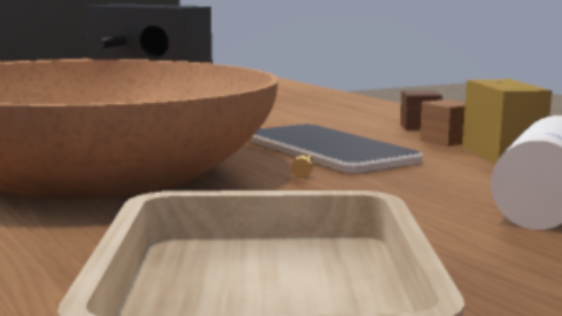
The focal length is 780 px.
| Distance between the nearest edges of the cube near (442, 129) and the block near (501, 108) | 6 mm |
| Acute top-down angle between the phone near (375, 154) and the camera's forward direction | 33° |
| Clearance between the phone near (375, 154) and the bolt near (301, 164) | 7 mm |
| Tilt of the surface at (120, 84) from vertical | 24° |
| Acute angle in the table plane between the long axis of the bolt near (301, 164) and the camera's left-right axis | 79° |
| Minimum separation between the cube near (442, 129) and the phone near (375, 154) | 57 mm |
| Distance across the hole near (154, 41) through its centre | 32 mm |
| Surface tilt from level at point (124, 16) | 90° |
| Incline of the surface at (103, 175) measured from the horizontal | 41° |
